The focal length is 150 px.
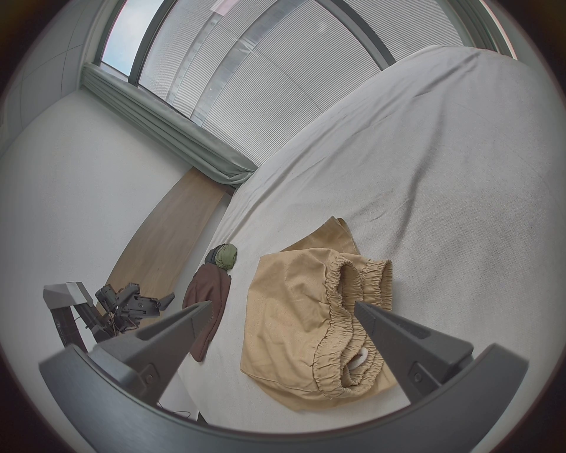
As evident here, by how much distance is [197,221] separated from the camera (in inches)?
42.64

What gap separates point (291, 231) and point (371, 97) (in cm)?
63.2

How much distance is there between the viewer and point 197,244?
103.6 centimetres

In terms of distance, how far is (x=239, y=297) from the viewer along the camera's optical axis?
38.1 centimetres

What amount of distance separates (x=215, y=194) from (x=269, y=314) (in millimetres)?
1292

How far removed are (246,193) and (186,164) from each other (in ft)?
2.488

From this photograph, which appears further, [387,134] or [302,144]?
[302,144]

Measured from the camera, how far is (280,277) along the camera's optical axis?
0.238 meters

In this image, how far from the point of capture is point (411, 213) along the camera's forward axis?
0.167 metres

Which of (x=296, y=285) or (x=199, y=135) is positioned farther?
(x=199, y=135)

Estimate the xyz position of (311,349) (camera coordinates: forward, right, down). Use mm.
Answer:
(126, 28, 122)

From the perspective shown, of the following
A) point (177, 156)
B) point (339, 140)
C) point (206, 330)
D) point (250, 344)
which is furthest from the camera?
point (177, 156)

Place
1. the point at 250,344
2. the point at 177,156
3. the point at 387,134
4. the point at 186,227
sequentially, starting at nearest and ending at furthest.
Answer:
the point at 250,344 < the point at 387,134 < the point at 186,227 < the point at 177,156

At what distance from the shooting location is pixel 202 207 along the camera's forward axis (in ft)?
3.800

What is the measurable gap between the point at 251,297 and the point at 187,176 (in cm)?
131.8

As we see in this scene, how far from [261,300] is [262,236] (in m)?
0.238

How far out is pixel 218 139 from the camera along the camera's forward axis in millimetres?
1131

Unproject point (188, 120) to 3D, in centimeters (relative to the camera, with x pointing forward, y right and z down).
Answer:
(98.7, -78.4, -88.2)

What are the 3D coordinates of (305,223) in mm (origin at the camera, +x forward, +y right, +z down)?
(339, 52, -8)

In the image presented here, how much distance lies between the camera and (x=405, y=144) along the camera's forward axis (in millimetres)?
222

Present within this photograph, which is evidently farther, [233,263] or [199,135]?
[199,135]

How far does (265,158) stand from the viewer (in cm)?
131.8

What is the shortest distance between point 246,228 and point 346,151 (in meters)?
0.454
